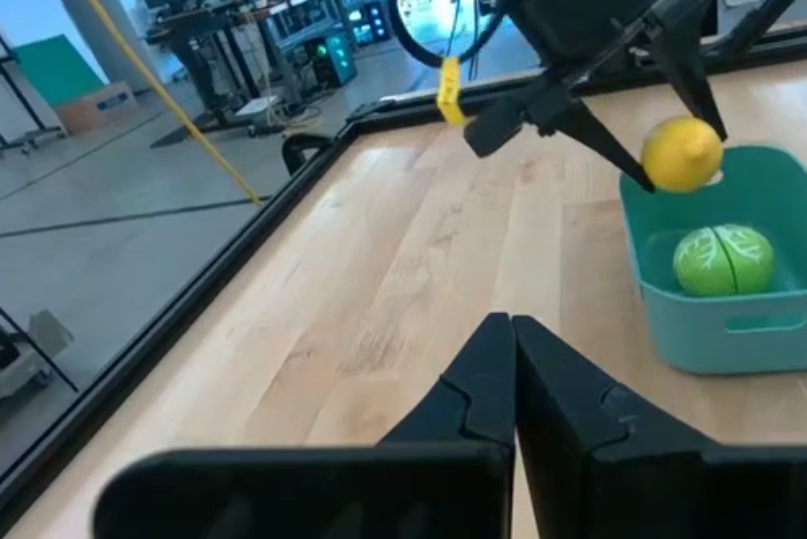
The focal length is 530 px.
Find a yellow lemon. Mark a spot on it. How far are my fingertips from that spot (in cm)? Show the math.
Where the fingertips would meet: pixel (516, 343), depth ≈ 11.0 cm
Yellow lemon: pixel (682, 153), depth ≈ 28.0 cm
Ahead = object depth - fingertip depth = 28.0 - 11.0 = 17.0 cm
Right of the fingertips ≈ 10.4 cm
Down from the fingertips ≈ -7.1 cm
Straight-line distance = sqrt(ahead^2 + right^2 + down^2) = sqrt(17.0^2 + 10.4^2 + (-7.1)^2) = 21.2 cm
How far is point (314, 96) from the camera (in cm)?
404.9
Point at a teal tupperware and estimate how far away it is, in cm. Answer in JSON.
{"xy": [776, 329], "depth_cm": 24.3}
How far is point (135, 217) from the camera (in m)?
3.003
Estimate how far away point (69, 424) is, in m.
0.333
